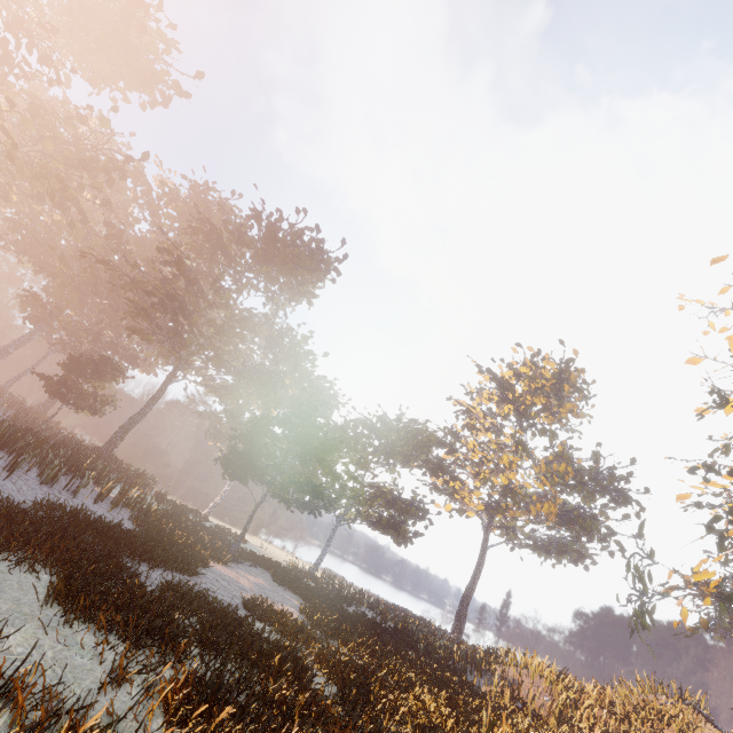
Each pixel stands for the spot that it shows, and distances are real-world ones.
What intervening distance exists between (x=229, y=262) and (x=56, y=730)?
107ft

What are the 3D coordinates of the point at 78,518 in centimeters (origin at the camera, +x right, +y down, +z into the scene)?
(-902, 475, 1148)

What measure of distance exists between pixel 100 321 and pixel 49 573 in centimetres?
4339

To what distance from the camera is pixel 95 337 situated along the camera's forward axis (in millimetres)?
40750

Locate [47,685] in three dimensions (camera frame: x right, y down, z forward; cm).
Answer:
(-404, 404, 464)

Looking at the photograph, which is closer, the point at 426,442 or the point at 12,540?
the point at 12,540

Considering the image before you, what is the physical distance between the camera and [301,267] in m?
34.1

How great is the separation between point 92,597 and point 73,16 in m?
41.6

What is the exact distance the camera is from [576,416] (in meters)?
39.5

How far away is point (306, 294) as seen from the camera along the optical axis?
3691 centimetres

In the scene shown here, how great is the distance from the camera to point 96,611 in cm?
664

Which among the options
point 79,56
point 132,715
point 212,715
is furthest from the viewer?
point 79,56

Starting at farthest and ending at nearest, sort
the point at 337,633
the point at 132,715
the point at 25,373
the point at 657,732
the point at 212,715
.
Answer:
the point at 25,373
the point at 657,732
the point at 337,633
the point at 212,715
the point at 132,715

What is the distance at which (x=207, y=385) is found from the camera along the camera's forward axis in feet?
113

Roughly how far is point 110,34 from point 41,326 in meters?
30.3

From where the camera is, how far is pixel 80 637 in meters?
5.97

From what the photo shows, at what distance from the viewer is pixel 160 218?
46.4 m

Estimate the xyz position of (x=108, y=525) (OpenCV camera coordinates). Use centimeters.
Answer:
(-826, 507, 1172)

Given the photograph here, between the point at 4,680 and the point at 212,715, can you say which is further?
the point at 212,715

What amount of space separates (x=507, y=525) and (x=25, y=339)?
2414 inches

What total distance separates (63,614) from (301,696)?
14.9 ft

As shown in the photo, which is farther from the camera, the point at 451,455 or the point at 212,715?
the point at 451,455

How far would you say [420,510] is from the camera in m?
38.9
